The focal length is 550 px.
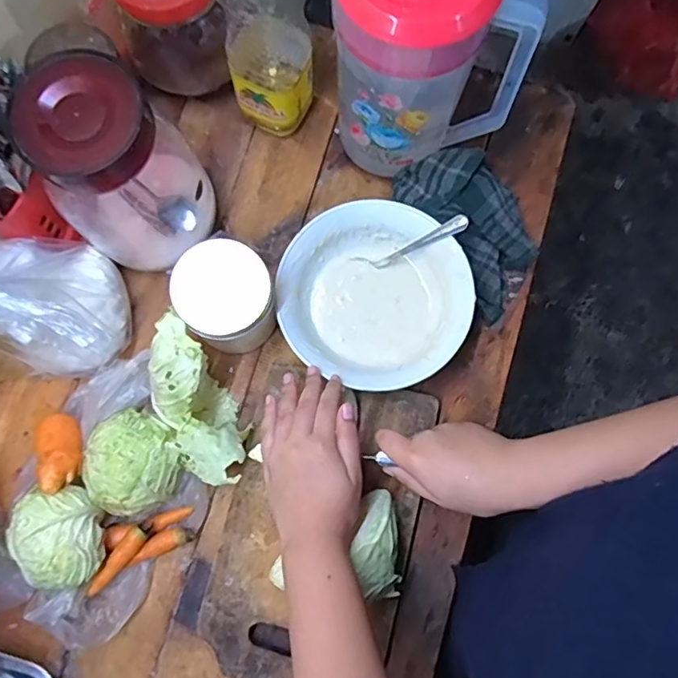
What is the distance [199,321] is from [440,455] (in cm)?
23.4

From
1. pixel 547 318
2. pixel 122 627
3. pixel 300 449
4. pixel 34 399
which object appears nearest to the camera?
pixel 300 449

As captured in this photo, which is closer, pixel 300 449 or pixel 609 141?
pixel 300 449

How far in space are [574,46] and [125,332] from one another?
1459mm

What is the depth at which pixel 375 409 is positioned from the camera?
548 millimetres

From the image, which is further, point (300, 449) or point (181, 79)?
point (181, 79)

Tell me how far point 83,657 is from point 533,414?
105.2 centimetres

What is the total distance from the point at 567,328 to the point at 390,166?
933mm

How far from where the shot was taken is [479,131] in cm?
55.4

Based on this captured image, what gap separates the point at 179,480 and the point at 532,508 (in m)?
0.327

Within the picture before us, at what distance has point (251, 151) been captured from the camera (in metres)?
0.622

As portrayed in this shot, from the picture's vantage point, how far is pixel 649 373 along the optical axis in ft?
4.358

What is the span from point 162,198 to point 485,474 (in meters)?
0.391

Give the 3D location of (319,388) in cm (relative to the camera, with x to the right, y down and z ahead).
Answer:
(-1.8, 4.4, 48.8)

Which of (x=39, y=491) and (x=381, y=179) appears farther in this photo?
(x=381, y=179)

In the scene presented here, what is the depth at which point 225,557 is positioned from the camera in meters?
0.519

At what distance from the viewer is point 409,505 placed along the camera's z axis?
1.724ft

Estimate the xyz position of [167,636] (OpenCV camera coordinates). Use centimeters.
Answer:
(-16.7, 29.0, 52.2)

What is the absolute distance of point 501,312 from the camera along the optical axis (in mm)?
583

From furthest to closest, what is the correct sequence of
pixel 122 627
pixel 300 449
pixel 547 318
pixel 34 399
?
pixel 547 318 → pixel 34 399 → pixel 122 627 → pixel 300 449

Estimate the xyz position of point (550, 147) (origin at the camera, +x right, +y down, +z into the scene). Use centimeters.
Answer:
(23.8, -21.5, 62.3)

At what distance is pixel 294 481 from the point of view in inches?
17.22

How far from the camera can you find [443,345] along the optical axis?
0.526 m
